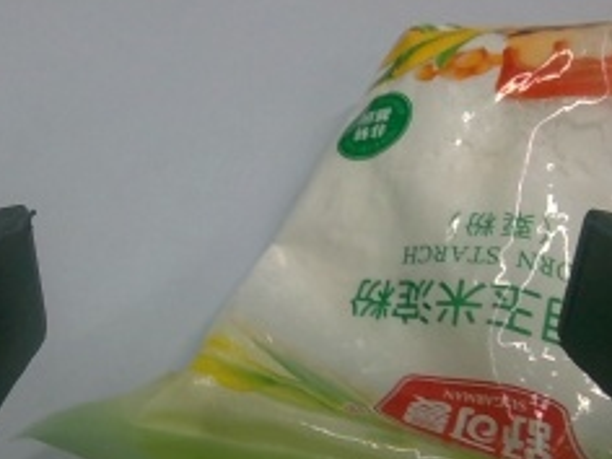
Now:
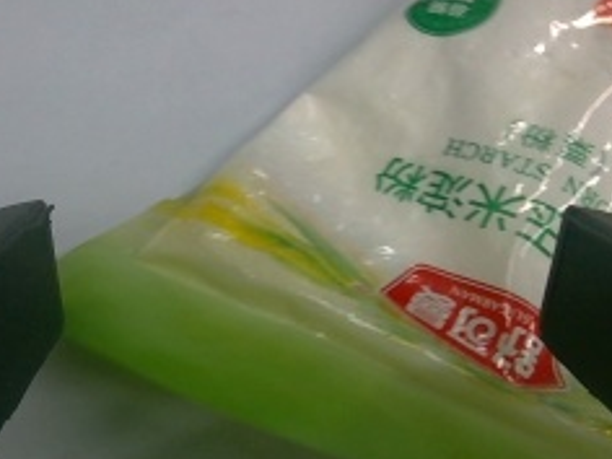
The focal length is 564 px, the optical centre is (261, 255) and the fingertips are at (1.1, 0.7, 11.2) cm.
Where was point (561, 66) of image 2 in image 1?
[482, 150]
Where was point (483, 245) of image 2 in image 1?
[460, 342]
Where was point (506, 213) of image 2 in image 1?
[472, 305]
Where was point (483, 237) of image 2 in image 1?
[458, 334]
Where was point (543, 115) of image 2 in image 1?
[479, 201]
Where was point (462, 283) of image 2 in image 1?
[453, 385]
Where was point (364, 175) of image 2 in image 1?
[339, 303]
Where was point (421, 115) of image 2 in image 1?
[374, 234]
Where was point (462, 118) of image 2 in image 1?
[408, 225]
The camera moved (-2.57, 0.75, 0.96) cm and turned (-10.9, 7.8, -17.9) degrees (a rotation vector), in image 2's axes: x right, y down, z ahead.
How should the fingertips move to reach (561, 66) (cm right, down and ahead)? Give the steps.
Match in image 1: (482, 150)
Lens distortion: small
With the camera's turn undone = (482, 150) rotated by (10.9, -7.8, 17.9) degrees = (443, 106)
Shift in x = 443 - 561 = -118 px
Pixels from centre = 443 - 261 = 182 px
Depth = (focal length * move right - pixels from centre * move ahead) / shift = (564 * (-2.57) - 182 * 0.96) / (-118) = (-1449.48 - 174.72) / (-118) = -1624.2 / (-118) = 13.8 cm
Right of the camera: about 7.5 cm
Down from the camera: about -4.7 cm
Offset = (right, down, depth) - fingertips = (7.5, -4.7, 13.8) - (1.1, 0.7, 11.2) = (6.4, -5.4, 2.6) cm
Between the fingers? no
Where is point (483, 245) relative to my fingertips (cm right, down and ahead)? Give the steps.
Match in image 1: (460, 342)
Lens distortion: small
With the camera's turn undone = (460, 342) rotated by (10.9, -7.8, 17.9) degrees = (357, 277)
Shift in x = 357 - 483 = -126 px
Pixels from centre = 357 - 261 = 96 px
Depth = (focal length * move right - pixels from centre * move ahead) / shift = (564 * (-2.57) - 96 * 0.96) / (-126) = (-1449.48 - 92.16) / (-126) = -1541.64 / (-126) = 12.2 cm
Right of the camera = (x - centre x) * depth / focal length = (483 - 261) * 12.2 / 564 = 4.8 cm
Down from the camera = (y - centre y) * depth / focal length = (245 - 255) * 12.2 / 564 = -0.2 cm
Offset = (right, down, depth) - fingertips = (4.8, -0.2, 12.2) - (1.1, 0.7, 11.2) = (3.7, -0.9, 1.0) cm
Between the fingers? maybe
